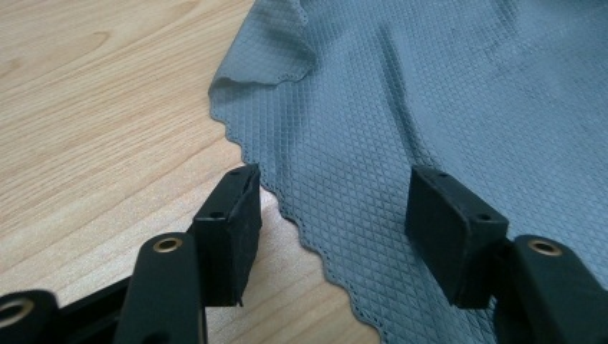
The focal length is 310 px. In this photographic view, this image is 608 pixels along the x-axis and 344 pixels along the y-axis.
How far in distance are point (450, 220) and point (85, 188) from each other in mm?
124

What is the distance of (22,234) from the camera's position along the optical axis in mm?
106

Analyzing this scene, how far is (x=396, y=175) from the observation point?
118 millimetres

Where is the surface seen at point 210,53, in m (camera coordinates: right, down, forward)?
(-0.047, -0.059, 0.154)

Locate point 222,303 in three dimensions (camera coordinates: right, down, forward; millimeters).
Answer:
(-19, 30, 71)

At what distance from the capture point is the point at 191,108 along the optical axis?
0.14 m

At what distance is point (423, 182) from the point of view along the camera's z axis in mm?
84

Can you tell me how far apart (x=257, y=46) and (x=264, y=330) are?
12.7 centimetres

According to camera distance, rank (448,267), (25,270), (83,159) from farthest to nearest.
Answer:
(83,159) > (25,270) > (448,267)

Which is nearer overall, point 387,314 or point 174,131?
point 387,314

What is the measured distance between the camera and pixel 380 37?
6.31 inches

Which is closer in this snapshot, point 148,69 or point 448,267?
point 448,267

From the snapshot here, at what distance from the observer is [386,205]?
11.2 centimetres

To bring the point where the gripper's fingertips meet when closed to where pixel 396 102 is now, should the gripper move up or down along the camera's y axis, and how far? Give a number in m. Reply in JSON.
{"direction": "up", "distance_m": 0.038}

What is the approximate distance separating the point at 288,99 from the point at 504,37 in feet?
0.39

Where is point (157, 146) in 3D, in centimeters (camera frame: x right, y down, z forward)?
(-5.9, -1.0, 12.5)

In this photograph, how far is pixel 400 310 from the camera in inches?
3.70

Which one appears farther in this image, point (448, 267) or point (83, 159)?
point (83, 159)

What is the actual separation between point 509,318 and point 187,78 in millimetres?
147

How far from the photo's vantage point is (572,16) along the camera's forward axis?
6.65 inches

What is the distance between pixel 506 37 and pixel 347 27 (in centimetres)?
8.3

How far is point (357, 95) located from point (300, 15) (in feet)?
0.17

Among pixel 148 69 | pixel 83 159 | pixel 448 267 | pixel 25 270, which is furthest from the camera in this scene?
pixel 148 69

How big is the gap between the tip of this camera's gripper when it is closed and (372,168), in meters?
0.02

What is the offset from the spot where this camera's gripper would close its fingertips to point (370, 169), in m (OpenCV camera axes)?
(0.016, -0.008, 0.006)

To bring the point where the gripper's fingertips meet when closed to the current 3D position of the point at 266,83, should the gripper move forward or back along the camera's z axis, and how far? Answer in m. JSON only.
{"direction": "forward", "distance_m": 0.030}

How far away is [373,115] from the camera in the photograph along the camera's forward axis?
5.26 inches
